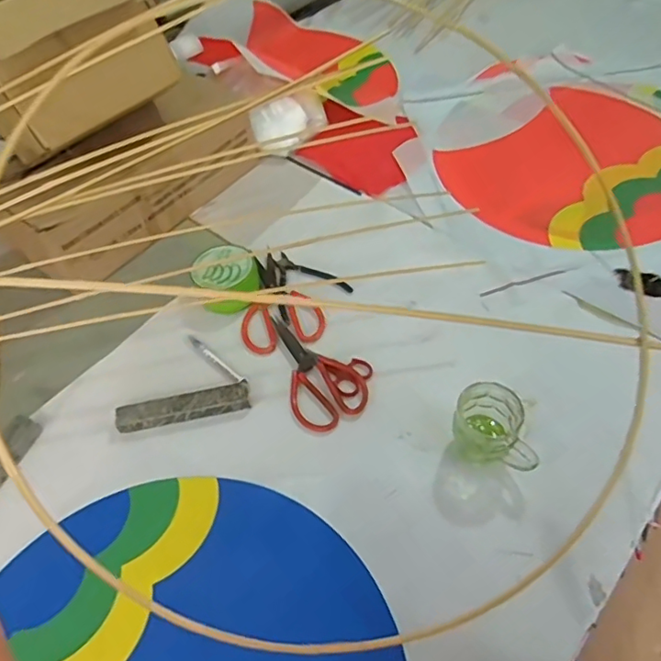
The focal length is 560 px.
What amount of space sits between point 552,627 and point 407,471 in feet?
0.761

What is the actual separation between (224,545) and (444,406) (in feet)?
1.096

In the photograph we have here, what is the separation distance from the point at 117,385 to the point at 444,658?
55.3cm

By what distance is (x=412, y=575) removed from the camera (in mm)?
670

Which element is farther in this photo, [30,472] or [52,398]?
[52,398]

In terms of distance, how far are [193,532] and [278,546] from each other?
0.106 meters

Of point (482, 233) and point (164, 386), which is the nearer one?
point (164, 386)

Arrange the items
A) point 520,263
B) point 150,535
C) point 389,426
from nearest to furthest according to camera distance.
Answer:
point 150,535 < point 389,426 < point 520,263

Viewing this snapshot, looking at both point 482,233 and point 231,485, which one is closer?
point 231,485

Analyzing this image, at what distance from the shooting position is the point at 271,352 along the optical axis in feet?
2.742

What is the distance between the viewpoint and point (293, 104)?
1114 millimetres

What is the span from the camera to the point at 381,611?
2.001 ft

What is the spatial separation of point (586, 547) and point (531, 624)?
10.9 centimetres

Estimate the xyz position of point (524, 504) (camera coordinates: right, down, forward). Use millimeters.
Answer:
(235, 211, 665)

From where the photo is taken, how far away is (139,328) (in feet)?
2.883

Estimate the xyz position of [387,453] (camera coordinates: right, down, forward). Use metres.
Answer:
(0.076, 0.161, 0.728)

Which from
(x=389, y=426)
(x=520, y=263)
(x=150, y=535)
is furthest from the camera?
(x=520, y=263)

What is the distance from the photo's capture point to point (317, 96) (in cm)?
116.4

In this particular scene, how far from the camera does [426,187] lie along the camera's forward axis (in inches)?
41.49

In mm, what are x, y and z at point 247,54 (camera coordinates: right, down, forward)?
(-159, -529, 1076)

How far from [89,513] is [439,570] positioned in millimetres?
433

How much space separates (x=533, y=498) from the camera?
2.200 feet

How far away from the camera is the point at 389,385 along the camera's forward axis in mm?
774
